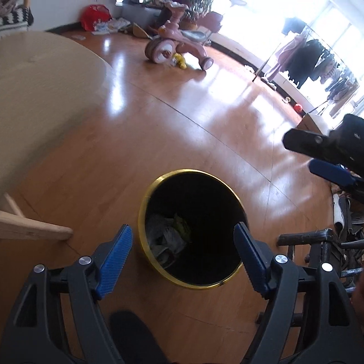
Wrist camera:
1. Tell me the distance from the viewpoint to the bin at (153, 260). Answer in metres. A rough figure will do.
0.26 metres.
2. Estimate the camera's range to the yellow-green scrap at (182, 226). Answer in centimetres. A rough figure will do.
51 centimetres.
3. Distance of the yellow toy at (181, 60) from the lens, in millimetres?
1177 millimetres.
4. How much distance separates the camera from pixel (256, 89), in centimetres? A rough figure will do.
177 centimetres.
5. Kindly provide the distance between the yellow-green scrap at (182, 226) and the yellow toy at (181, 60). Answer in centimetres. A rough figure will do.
132 centimetres.
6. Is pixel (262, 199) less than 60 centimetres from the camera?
Nope.
